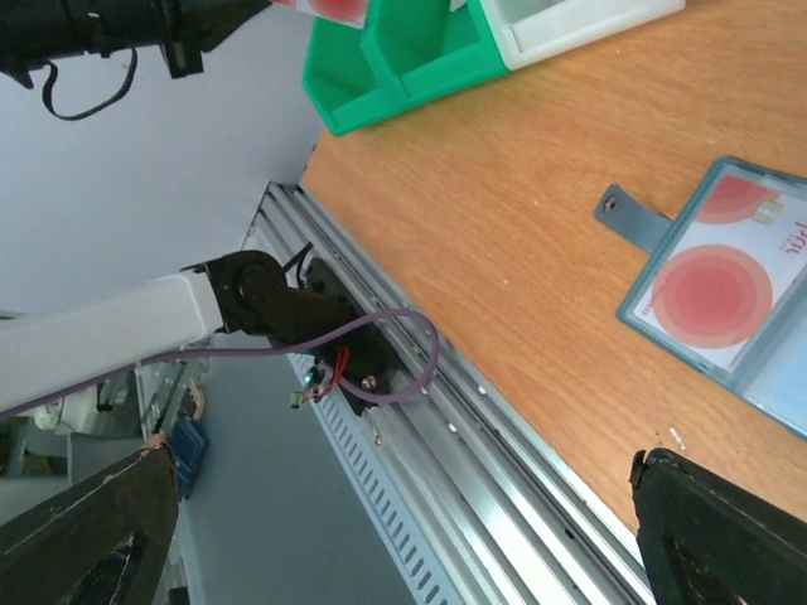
Q1. How far am I from the card holder at pixel (719, 295), measured at the fingertips, in millimeters?
A1. 224

